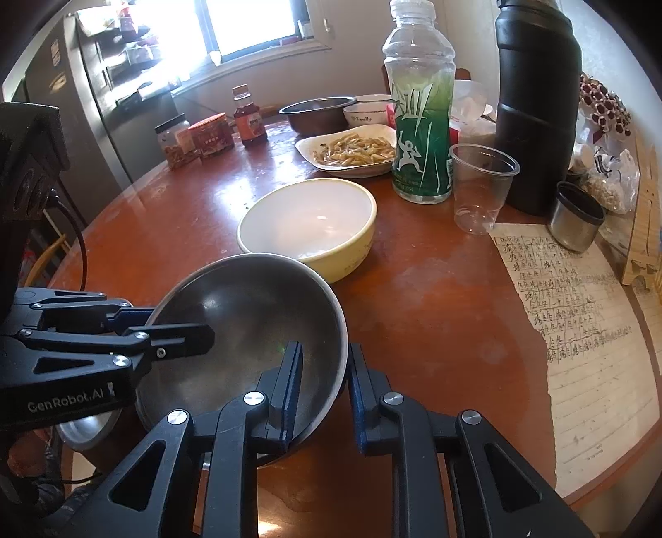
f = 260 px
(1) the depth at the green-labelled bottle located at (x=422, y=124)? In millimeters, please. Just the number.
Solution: 188
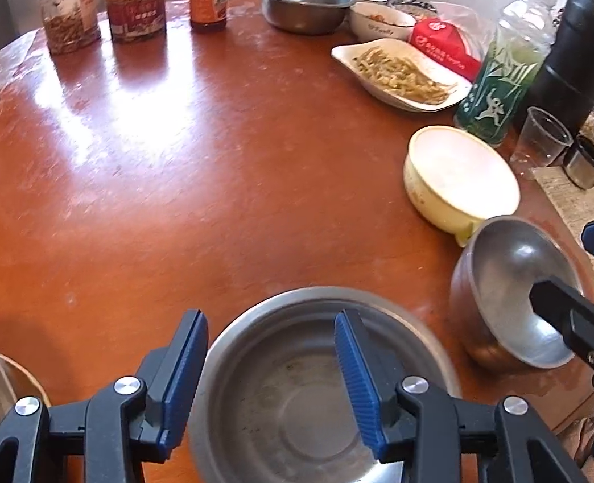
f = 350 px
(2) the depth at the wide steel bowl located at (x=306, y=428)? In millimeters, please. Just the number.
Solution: 189
